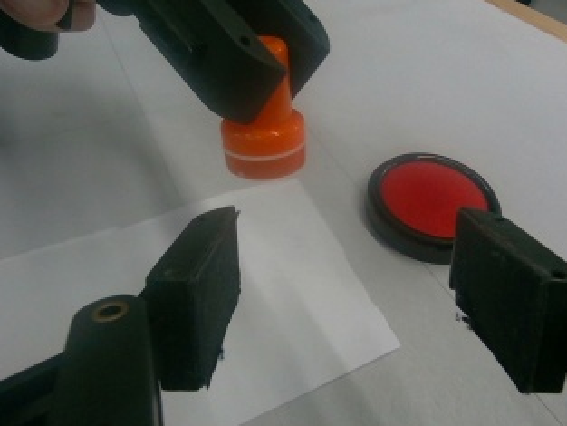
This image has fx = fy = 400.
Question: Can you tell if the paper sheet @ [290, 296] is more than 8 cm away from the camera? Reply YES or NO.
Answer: YES

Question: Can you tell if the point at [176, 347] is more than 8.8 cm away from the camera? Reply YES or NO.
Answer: NO

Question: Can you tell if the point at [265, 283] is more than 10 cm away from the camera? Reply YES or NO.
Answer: YES

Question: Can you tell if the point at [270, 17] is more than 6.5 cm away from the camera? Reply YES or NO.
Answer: YES

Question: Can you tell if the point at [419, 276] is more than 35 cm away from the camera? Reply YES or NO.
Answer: NO

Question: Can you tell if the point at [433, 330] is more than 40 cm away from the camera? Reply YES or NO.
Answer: NO

